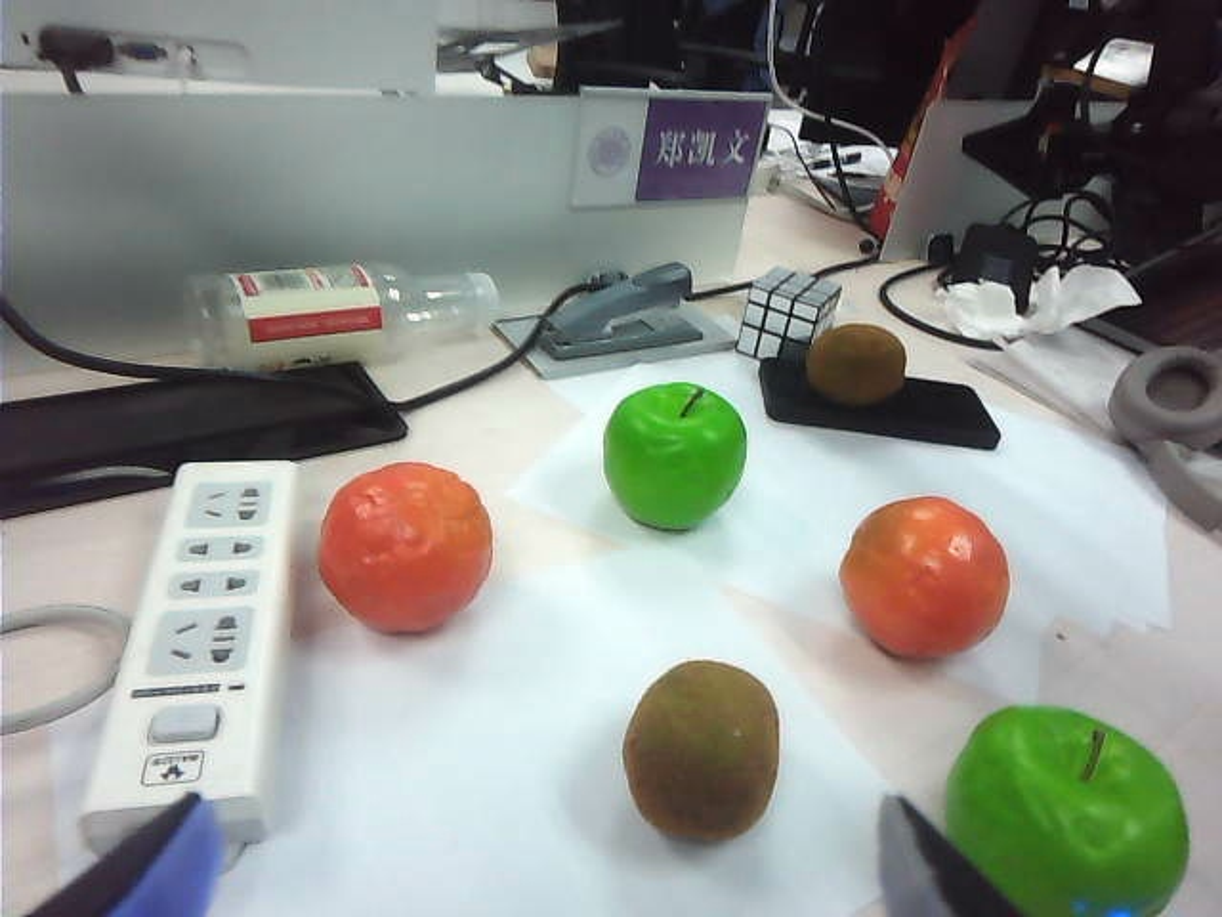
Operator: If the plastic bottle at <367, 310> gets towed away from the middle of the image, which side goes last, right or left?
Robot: Right.
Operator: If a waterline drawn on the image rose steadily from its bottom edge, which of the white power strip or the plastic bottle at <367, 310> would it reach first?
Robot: The white power strip.
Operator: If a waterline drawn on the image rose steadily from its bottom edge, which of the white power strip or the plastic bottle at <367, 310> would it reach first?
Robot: The white power strip.
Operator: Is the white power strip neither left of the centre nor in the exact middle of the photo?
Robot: No.
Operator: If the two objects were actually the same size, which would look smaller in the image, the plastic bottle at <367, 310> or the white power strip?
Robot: The plastic bottle.
